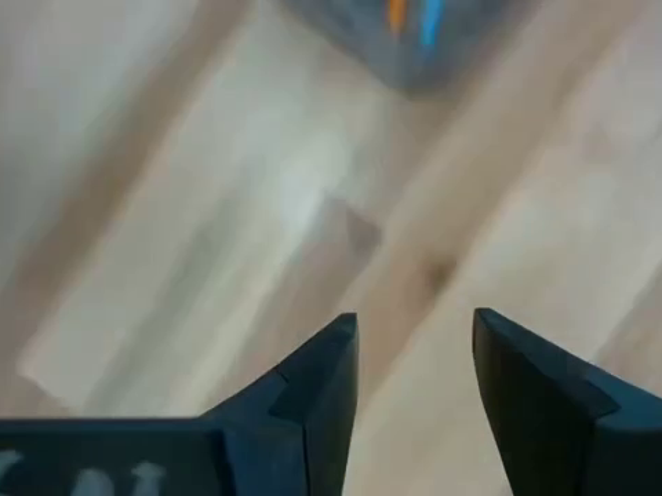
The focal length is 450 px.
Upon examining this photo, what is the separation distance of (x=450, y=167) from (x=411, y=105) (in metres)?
0.040

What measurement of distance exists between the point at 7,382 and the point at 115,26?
20.5 cm

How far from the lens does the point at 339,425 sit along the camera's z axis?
0.259ft

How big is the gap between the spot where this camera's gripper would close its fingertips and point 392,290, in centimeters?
13.4

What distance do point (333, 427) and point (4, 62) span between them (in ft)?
0.964

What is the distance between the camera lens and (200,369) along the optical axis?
250 mm

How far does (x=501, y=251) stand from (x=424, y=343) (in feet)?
0.216

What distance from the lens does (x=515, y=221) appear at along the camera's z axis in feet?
0.778

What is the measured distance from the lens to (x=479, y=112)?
241 millimetres

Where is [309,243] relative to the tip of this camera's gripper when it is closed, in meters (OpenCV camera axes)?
(-0.031, -0.023, 0.139)

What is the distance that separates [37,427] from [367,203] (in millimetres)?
215

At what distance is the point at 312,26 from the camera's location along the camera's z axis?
0.249 metres

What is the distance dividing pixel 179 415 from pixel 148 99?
0.573 ft

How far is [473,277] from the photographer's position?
23.8cm

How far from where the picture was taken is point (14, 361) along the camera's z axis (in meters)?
0.259

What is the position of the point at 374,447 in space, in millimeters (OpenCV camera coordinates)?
(24, 108, 240)

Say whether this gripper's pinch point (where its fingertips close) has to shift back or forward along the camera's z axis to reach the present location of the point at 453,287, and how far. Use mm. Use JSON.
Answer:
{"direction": "forward", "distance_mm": 131}

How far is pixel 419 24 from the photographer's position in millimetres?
243

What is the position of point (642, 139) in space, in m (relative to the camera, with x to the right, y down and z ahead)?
(0.173, -0.060, 0.232)

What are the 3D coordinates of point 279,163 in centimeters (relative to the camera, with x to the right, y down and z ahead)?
(-2.8, -4.7, 25.0)

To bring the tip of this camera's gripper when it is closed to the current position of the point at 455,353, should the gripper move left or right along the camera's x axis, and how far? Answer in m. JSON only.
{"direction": "right", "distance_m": 0.048}

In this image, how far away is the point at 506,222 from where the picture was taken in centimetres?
23.7
